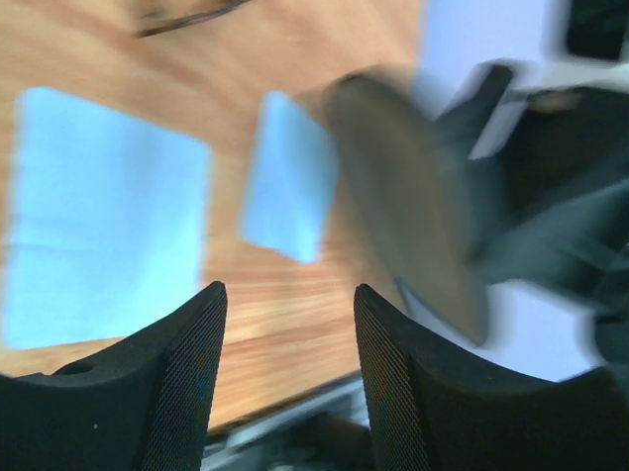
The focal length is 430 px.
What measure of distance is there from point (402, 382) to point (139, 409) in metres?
0.049

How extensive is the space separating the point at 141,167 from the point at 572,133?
0.806 feet

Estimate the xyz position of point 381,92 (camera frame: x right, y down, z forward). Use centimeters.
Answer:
(1.9, -4.1, 12.5)

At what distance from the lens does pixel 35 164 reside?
215mm

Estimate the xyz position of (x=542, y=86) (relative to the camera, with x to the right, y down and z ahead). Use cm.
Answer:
(12.4, -8.1, 24.0)

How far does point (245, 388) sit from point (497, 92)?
0.307m

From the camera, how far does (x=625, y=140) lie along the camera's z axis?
0.648ft

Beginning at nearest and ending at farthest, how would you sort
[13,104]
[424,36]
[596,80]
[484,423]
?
[484,423] → [13,104] → [596,80] → [424,36]

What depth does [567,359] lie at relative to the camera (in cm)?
64.4

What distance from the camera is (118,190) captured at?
25.9 centimetres

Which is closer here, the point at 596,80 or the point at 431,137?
the point at 431,137

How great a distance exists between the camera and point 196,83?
1.019 ft

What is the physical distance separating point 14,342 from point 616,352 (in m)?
0.349

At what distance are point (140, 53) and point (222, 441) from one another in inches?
12.22

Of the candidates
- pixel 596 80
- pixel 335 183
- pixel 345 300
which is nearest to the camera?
pixel 596 80

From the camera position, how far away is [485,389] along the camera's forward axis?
62mm

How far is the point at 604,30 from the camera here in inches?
8.56

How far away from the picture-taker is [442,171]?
0.404 feet

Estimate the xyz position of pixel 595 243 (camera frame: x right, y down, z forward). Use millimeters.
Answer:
(119, 4, 187)

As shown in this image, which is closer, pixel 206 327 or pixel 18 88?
pixel 206 327

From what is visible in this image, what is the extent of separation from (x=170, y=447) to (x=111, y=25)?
0.832 feet

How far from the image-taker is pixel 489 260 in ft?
0.480

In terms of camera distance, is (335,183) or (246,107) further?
(335,183)
